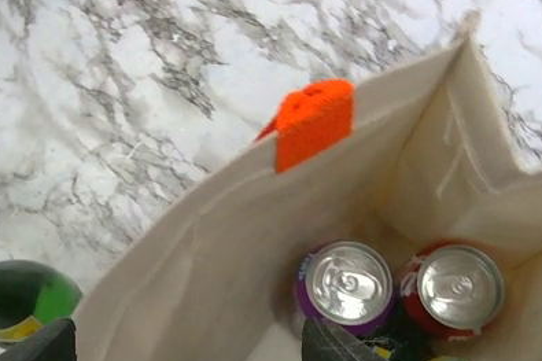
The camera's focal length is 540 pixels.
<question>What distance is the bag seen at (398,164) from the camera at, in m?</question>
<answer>0.338</answer>
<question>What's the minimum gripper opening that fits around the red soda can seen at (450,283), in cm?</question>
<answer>6.1</answer>
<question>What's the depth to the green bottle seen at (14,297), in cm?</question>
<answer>33.4</answer>
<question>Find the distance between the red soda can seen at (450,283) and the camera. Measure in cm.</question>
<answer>34.1</answer>
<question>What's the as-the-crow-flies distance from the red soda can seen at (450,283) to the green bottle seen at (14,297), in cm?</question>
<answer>27.4</answer>
